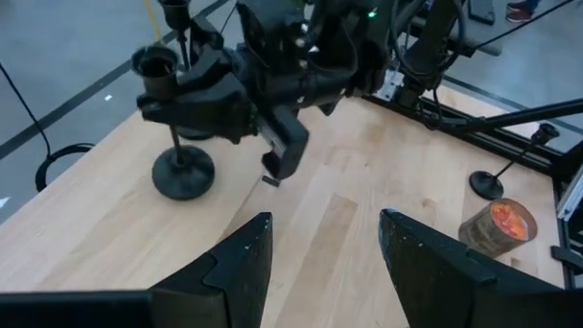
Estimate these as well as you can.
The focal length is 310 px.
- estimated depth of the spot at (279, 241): 0.498 m.
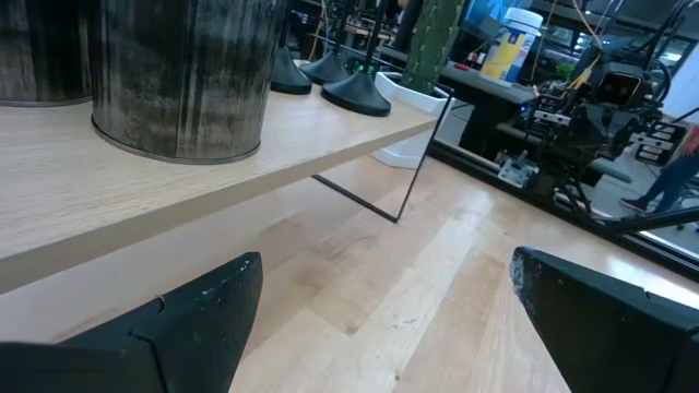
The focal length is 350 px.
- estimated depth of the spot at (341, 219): 0.432 m.
